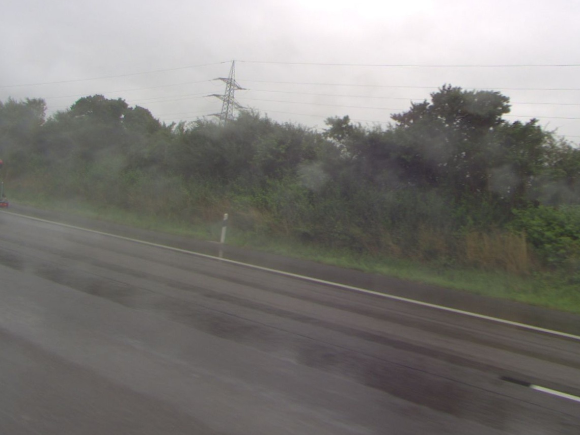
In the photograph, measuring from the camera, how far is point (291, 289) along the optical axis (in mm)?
9647

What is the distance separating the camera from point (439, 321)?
824cm

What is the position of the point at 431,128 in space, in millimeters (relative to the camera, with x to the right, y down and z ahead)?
(5496, -3340, 18961)

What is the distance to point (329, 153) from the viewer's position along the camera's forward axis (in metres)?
24.1

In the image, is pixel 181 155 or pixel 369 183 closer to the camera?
pixel 369 183

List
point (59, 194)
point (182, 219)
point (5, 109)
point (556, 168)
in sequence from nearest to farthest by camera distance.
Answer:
point (556, 168) < point (182, 219) < point (59, 194) < point (5, 109)

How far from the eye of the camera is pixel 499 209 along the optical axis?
60.5 ft

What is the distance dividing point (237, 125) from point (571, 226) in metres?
17.5

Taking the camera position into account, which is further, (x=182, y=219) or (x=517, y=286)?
(x=182, y=219)

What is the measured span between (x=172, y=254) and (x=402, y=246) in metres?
8.65

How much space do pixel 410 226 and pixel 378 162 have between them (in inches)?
213

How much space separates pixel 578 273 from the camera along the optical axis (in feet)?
46.8

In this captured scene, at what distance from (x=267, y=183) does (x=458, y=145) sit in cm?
994

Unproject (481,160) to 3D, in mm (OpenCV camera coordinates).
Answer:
(7859, -2252, 19875)

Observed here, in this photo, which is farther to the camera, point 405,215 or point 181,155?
point 181,155

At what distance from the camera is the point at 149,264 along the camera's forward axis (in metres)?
10.7

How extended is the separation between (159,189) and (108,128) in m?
8.53

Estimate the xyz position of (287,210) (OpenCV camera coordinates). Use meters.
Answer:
(-0.04, -0.29, 22.06)

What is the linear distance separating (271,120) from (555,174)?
1461cm

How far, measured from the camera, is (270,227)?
21.4 metres

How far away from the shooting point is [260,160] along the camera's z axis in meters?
25.6

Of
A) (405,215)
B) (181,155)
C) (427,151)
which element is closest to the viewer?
(405,215)

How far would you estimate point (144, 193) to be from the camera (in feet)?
90.9
